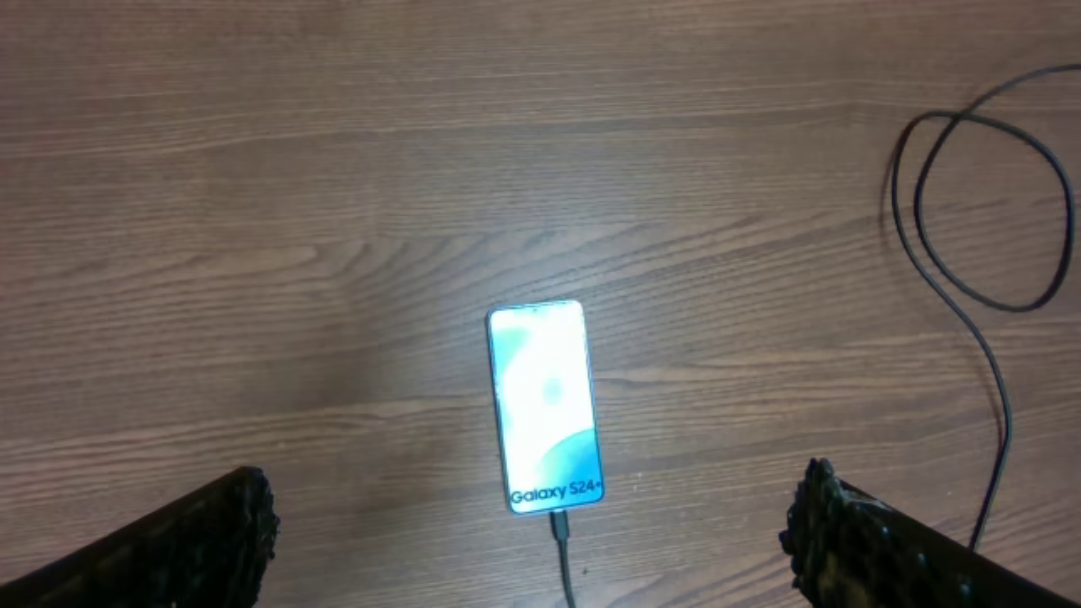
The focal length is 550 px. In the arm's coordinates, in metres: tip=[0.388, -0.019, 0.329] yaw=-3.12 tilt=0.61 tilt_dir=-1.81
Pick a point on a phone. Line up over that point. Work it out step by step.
Phone: pixel (543, 379)
Going straight down, the gripper lands at: (464, 406)
Offset right in the picture ≈ 0.059 m
Offset up in the picture ≈ 0.021 m
Picture right, in the arm's axes = (cos(yaw), sin(yaw)) = (cos(-3.12), sin(-3.12)) = (-1.000, -0.022)
Picture up, in the arm's axes = (-sin(yaw), cos(yaw)) = (0.022, -1.000)
Move = offset right × picture right + offset up × picture up = 0.059 × (-1.000, -0.022) + 0.021 × (0.022, -1.000) = (-0.059, -0.022) m
Goal = tip + move = (0.388, -0.019) + (-0.059, -0.022) = (0.329, -0.041) m
Distance to move = √((-0.059)² + (-0.022)²) = 0.063 m
Lined up before the move (within 0.02 m)? 0.063 ≥ 0.02, so no
